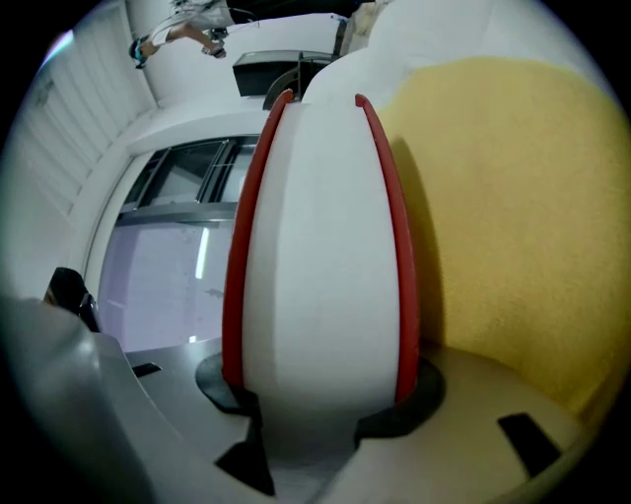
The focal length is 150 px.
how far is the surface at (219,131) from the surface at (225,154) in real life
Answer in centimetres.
35.3 centimeters
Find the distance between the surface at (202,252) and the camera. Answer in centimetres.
107.8 centimeters
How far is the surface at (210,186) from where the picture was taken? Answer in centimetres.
107.1 centimeters
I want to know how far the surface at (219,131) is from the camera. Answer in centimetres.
118.3 centimeters
